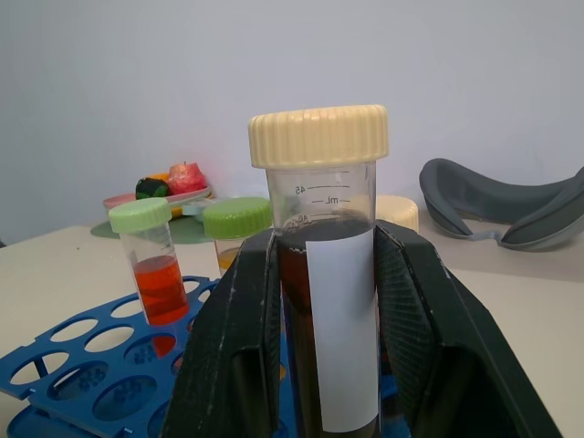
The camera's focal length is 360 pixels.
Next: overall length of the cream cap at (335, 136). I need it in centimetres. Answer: Around 3 centimetres.
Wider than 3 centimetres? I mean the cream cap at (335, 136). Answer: No.
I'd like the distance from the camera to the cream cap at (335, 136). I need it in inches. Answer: Around 3 inches.
